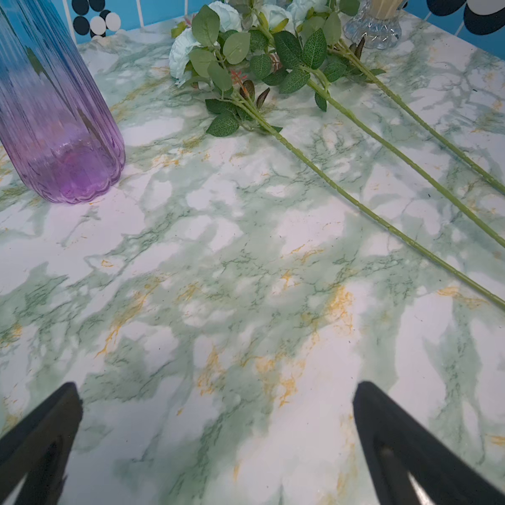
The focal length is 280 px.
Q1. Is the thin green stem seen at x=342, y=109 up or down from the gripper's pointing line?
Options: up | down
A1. up

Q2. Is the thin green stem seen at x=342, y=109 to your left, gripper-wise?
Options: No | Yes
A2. No

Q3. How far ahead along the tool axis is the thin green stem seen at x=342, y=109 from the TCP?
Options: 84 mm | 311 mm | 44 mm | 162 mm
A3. 311 mm

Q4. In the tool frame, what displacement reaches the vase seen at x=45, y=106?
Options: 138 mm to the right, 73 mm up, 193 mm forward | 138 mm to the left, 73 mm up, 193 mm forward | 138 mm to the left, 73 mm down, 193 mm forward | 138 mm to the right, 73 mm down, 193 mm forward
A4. 138 mm to the left, 73 mm up, 193 mm forward

